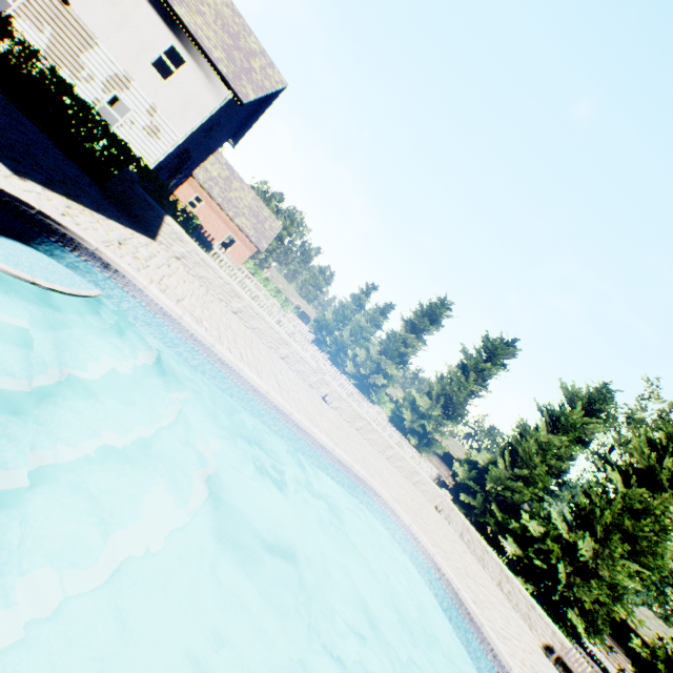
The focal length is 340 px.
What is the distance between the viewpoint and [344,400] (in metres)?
14.5

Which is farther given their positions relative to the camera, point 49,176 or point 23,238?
point 49,176

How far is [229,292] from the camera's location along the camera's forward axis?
38.3ft

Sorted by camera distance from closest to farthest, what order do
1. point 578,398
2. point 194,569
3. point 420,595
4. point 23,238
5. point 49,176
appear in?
point 23,238
point 194,569
point 49,176
point 420,595
point 578,398

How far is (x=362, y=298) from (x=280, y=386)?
123ft

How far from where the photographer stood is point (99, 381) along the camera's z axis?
17.7 ft

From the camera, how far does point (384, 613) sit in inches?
358

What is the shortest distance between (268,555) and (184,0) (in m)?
23.4

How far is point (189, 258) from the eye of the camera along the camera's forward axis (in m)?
11.0

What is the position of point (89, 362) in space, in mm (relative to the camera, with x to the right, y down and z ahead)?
(-4085, 427, 5574)

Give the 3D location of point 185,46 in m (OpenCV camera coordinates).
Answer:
(-7.15, -13.72, 15.94)

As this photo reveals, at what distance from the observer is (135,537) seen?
501cm

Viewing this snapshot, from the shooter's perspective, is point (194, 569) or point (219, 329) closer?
point (194, 569)

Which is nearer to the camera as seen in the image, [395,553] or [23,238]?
[23,238]

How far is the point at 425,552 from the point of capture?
30.8 feet

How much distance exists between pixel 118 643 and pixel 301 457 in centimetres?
496

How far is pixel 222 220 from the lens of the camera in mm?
36625

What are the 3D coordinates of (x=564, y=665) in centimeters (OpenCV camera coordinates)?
(783, 1131, 1158)

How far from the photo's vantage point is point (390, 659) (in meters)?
8.40

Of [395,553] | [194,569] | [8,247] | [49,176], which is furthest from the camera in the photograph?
[395,553]

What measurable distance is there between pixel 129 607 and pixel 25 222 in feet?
18.5

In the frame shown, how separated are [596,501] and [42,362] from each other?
19987 mm

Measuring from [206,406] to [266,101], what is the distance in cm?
2378
